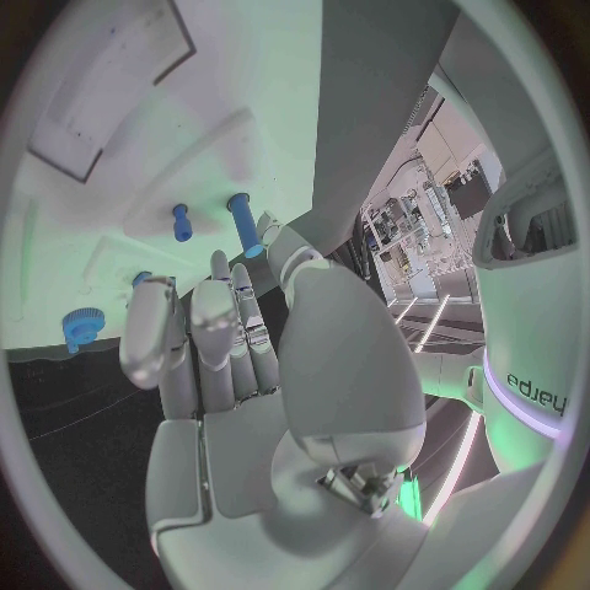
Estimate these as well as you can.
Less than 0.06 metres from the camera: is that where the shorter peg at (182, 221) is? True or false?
false
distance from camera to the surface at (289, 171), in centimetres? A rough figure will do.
14
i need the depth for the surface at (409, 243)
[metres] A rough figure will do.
2.83
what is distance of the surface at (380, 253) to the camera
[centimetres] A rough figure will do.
288
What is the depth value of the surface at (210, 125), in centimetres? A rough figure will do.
7
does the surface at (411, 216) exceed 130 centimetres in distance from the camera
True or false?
true
